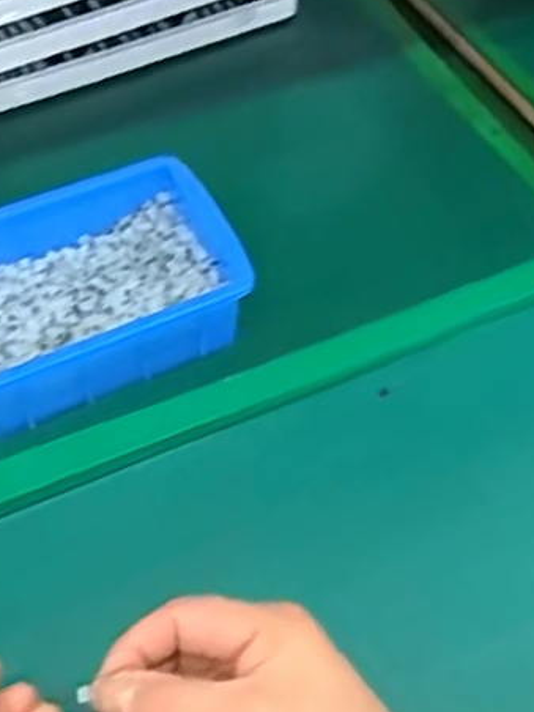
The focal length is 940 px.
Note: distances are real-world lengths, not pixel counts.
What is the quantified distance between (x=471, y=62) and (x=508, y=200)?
0.120 m

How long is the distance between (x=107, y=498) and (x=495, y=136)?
315 mm

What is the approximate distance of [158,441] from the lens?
53.8 cm

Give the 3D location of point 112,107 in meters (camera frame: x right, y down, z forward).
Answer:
(-0.100, -0.161, 0.595)

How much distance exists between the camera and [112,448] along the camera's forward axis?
526 mm

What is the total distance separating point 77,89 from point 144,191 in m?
0.131

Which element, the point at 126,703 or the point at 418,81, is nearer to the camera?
the point at 126,703

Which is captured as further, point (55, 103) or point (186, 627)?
point (55, 103)

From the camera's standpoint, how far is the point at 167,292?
0.455m

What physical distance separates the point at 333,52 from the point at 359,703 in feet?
1.411

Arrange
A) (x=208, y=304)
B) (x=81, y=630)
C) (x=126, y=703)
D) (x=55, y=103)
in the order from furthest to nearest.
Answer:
(x=55, y=103) > (x=81, y=630) > (x=208, y=304) > (x=126, y=703)

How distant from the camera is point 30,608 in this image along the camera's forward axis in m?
0.499

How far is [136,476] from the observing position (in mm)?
533

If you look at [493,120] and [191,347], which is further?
[493,120]

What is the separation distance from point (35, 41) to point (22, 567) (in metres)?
0.303

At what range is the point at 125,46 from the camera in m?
0.584

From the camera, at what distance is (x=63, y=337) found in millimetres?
445

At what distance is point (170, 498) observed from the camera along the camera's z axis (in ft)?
1.772

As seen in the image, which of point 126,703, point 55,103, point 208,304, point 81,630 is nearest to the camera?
point 126,703

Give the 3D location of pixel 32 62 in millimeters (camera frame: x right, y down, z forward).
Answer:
(-144, -180, 557)

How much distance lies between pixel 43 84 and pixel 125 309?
7.72 inches

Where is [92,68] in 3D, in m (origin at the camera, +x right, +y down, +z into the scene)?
(-0.110, -0.181, 0.575)

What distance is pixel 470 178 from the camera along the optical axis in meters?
0.573
